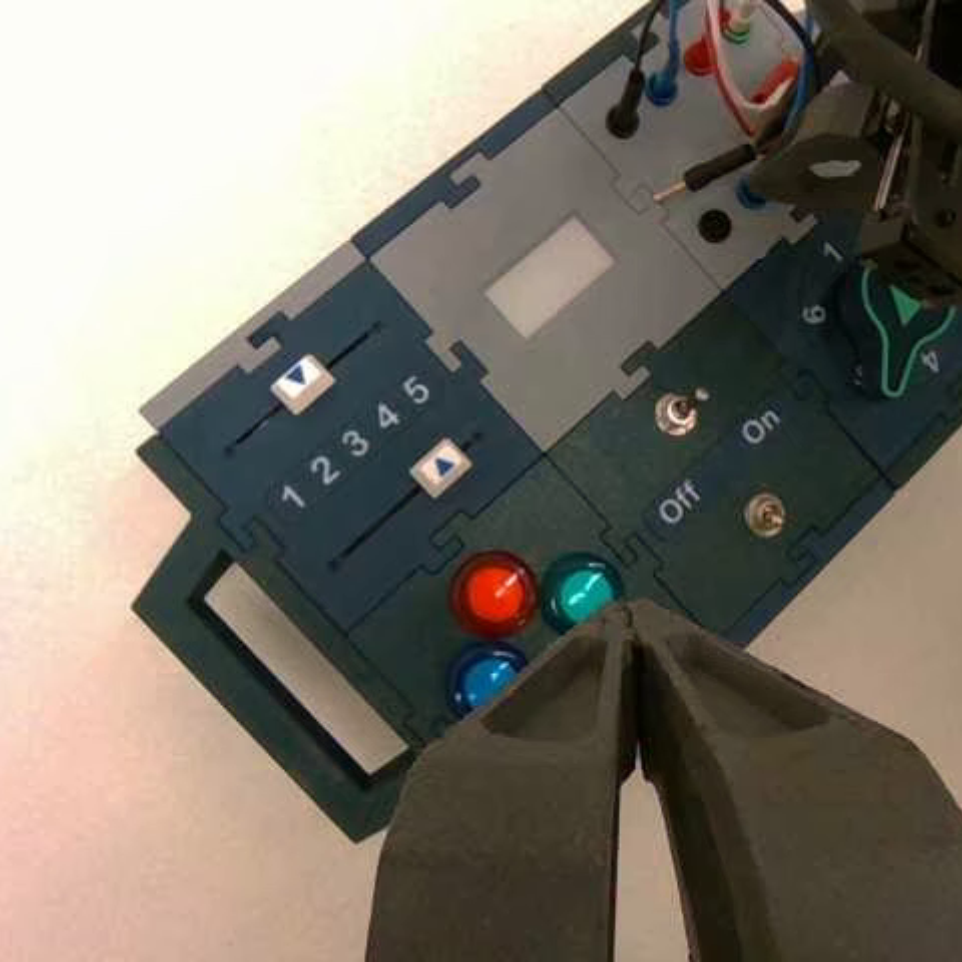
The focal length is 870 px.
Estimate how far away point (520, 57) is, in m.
0.439
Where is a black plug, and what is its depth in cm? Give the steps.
Position in the image: (624, 115)
Endpoints: (620, 137), (629, 70)
Apparent span = √((629 - 620)² + (137 - 70)²) = 68 px
Real span ≈ 2.7 cm
Distance from the camera = focal length · real span / apparent span = 870 · 2.7 / 68 = 34.5 cm
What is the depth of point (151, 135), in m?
0.402
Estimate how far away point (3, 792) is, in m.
0.366
